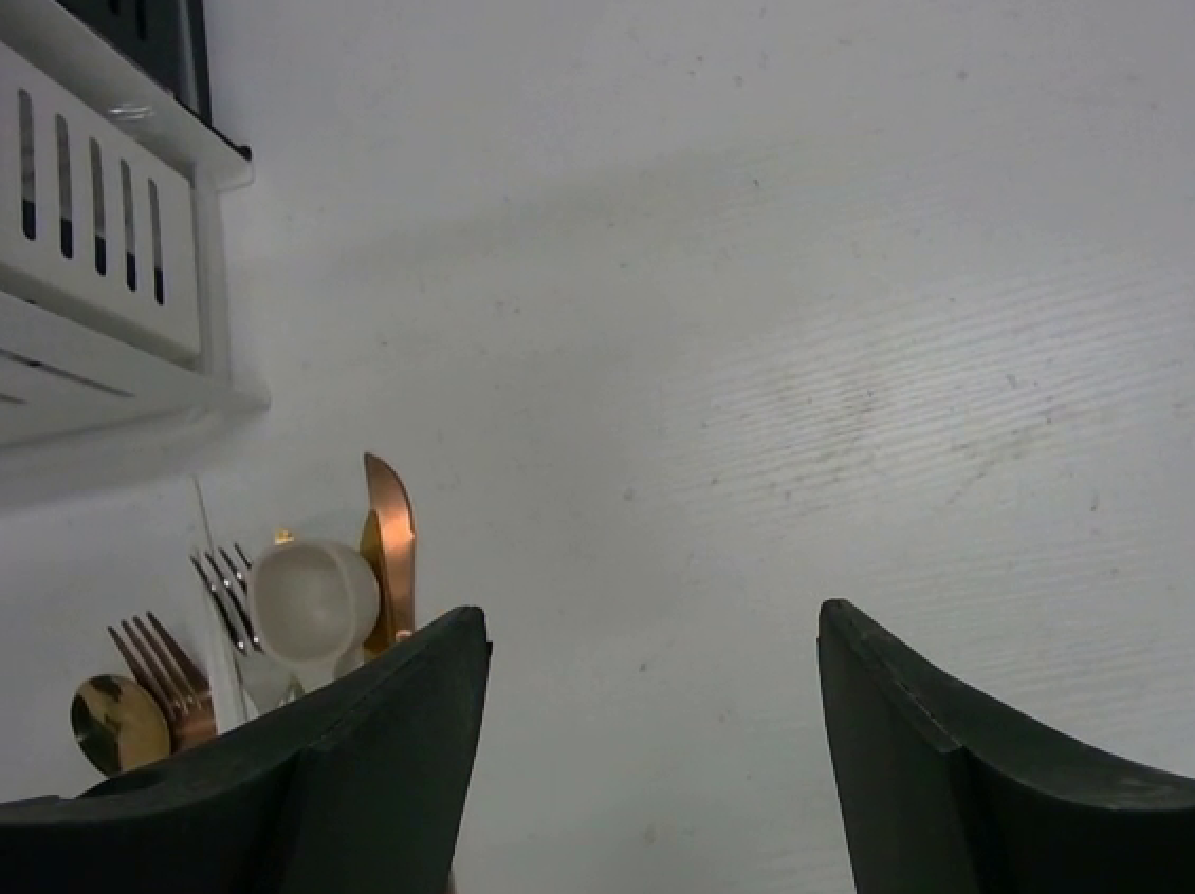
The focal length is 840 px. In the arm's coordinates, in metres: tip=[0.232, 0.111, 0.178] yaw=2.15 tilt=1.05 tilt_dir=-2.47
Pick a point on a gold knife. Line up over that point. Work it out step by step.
Gold knife: pixel (388, 537)
Going straight down, the gripper lands at: (740, 636)
Gap right in the image ≈ -0.135 m
Gap up in the image ≈ 0.040 m
Image right, in the arm's axes = (cos(yaw), sin(yaw)) = (cos(2.15), sin(2.15)) = (-0.547, 0.837)
Image up, in the arm's axes = (-sin(yaw), cos(yaw)) = (-0.837, -0.547)
Move = gap right × image right + gap up × image up = -0.135 × (-0.547, 0.837) + 0.040 × (-0.837, -0.547) = (0.040, -0.135) m
Goal = tip + move = (0.232, 0.111) + (0.040, -0.135) = (0.272, -0.024) m
Distance to move = √(0.040² + (-0.135)²) = 0.141 m
Lined up before the move (within 0.02 m)? 0.141 ≥ 0.02, so no
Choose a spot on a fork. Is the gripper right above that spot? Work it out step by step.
Fork: pixel (161, 666)
Going straight down, the gripper lands at: (740, 636)
Gap right in the image ≈ -0.232 m
Gap up in the image ≈ -0.010 m
Image right, in the arm's axes = (cos(yaw), sin(yaw)) = (cos(2.15), sin(2.15)) = (-0.547, 0.837)
Image up, in the arm's axes = (-sin(yaw), cos(yaw)) = (-0.837, -0.547)
Move = gap right × image right + gap up × image up = -0.232 × (-0.547, 0.837) + (-0.010) × (-0.837, -0.547) = (0.135, -0.189) m
Goal = tip + move = (0.232, 0.111) + (0.135, -0.189) = (0.367, -0.078) m
Distance to move = √(0.135² + (-0.189)²) = 0.232 m
Lined up (within 0.02 m)? 0.232 ≥ 0.02, so no
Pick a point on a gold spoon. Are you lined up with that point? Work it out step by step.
Gold spoon: pixel (119, 723)
Going straight down, the gripper lands at: (740, 636)
Gap right in the image ≈ -0.237 m
Gap up in the image ≈ -0.031 m
Image right, in the arm's axes = (cos(yaw), sin(yaw)) = (cos(2.15), sin(2.15)) = (-0.547, 0.837)
Image up, in the arm's axes = (-sin(yaw), cos(yaw)) = (-0.837, -0.547)
Move = gap right × image right + gap up × image up = -0.237 × (-0.547, 0.837) + (-0.031) × (-0.837, -0.547) = (0.156, -0.181) m
Goal = tip + move = (0.232, 0.111) + (0.156, -0.181) = (0.388, -0.070) m
Distance to move = √(0.156² + (-0.181)²) = 0.239 m
Lined up (within 0.02 m)? 0.239 ≥ 0.02, so no
